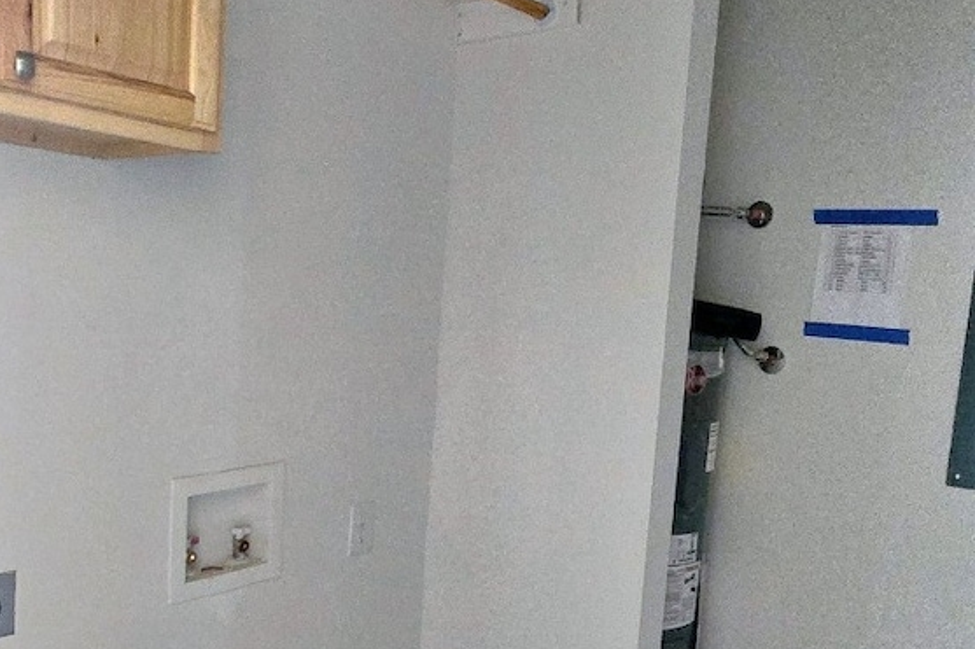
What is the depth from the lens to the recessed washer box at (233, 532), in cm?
210.7
